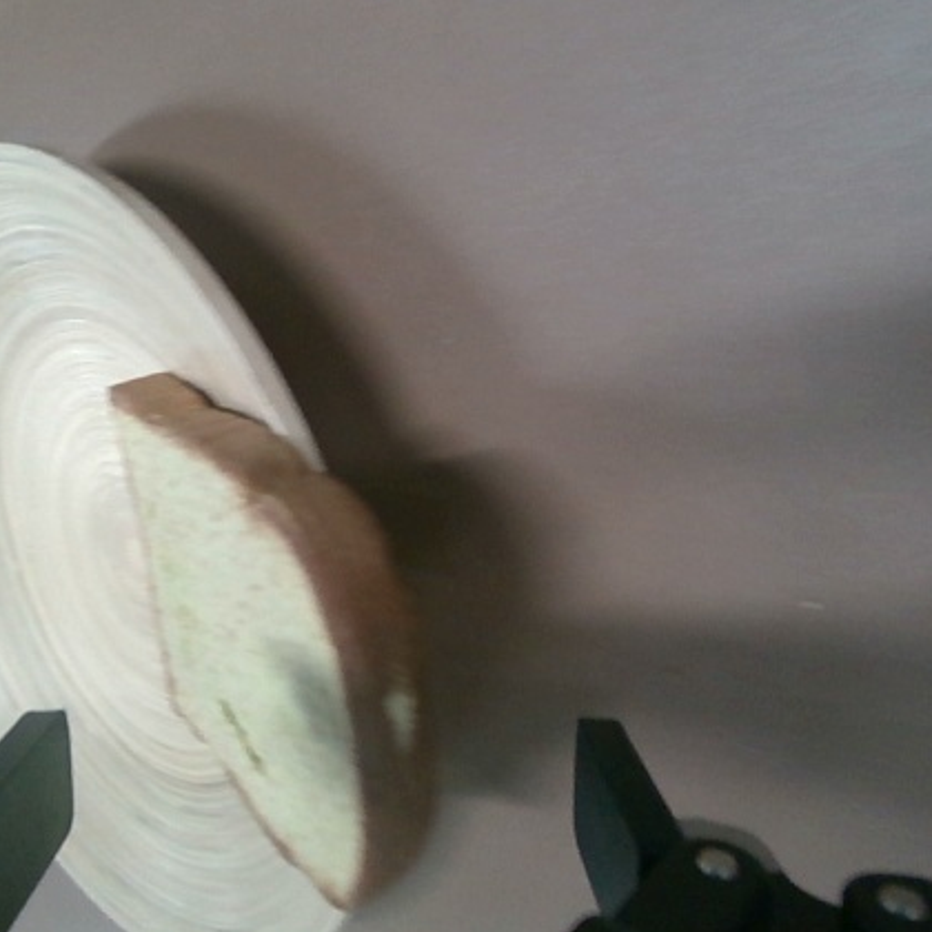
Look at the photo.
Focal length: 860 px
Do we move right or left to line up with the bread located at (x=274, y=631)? left
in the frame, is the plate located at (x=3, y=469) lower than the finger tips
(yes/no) no
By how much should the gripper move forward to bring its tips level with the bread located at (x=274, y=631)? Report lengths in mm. 25 millimetres
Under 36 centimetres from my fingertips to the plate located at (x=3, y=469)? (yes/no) yes
